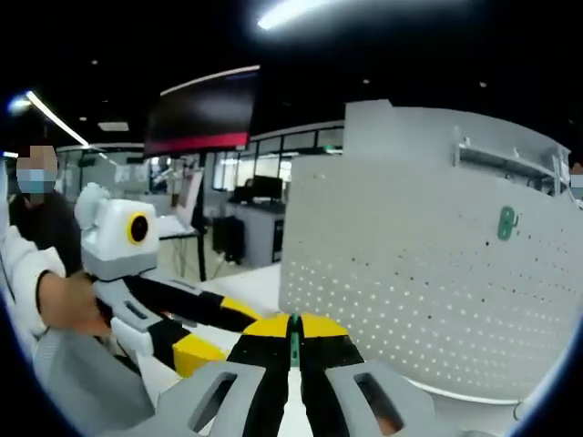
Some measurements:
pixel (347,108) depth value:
2659 millimeters
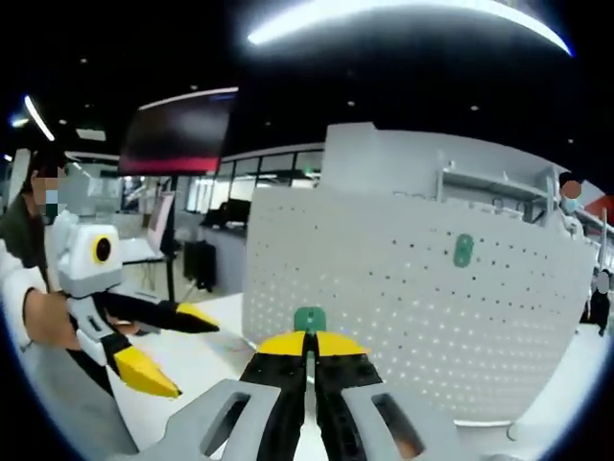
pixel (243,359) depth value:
373 millimeters
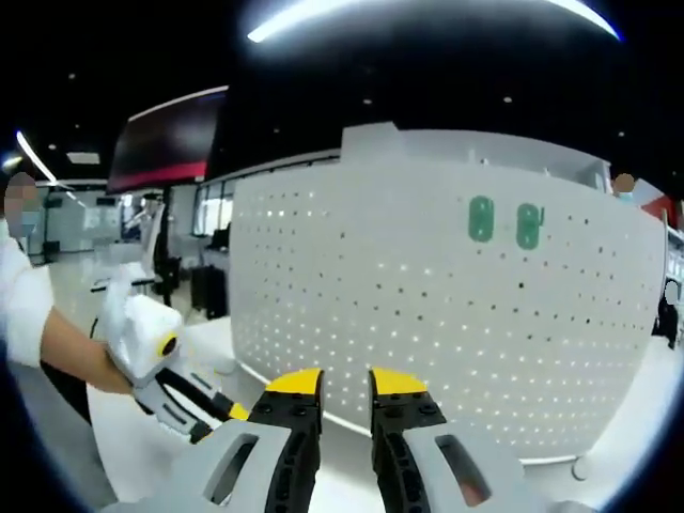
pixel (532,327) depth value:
166 millimeters
